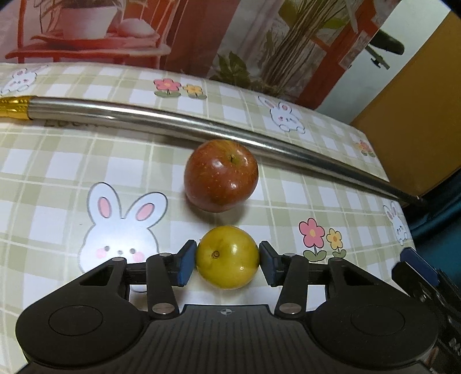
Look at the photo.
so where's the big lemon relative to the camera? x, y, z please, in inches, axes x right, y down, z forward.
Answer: (0.0, 1.5, 5.2)
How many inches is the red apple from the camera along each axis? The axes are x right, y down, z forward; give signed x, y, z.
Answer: (-0.1, -0.7, 6.5)
